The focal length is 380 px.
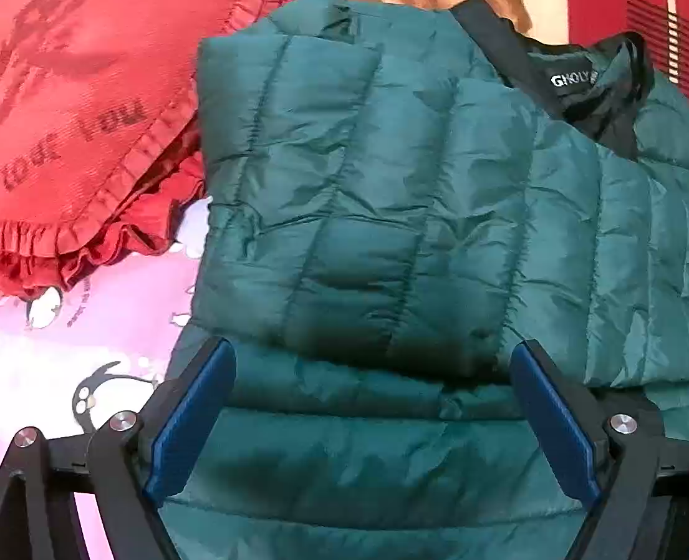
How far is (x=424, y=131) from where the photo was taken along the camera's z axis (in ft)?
0.583

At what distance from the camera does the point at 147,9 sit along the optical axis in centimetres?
18.6

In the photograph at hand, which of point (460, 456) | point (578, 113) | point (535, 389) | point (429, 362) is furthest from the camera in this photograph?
point (578, 113)

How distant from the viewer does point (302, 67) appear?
179 mm

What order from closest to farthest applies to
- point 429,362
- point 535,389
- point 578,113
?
1. point 535,389
2. point 429,362
3. point 578,113

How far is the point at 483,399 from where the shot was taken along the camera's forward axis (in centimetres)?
15.9

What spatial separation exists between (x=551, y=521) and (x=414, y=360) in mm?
97

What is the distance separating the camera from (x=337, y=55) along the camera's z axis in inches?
7.19

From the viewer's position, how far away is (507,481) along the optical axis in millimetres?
134

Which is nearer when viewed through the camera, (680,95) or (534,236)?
(534,236)

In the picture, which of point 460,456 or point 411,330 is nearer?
point 460,456

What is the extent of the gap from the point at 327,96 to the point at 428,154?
0.195 ft

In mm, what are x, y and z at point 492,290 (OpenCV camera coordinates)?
(68, 6, 168)

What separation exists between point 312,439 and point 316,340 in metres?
0.045

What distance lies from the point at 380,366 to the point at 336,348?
2.1 cm

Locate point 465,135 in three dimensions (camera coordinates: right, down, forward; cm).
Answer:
(6.1, -7.3, 17.8)

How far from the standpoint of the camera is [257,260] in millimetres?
183

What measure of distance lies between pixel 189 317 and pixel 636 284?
0.244 m

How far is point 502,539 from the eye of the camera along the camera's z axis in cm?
11.9

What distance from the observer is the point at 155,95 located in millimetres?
202

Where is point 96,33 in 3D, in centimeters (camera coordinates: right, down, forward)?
(-17.1, -15.7, 17.7)

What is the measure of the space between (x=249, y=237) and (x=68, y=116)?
0.495 ft
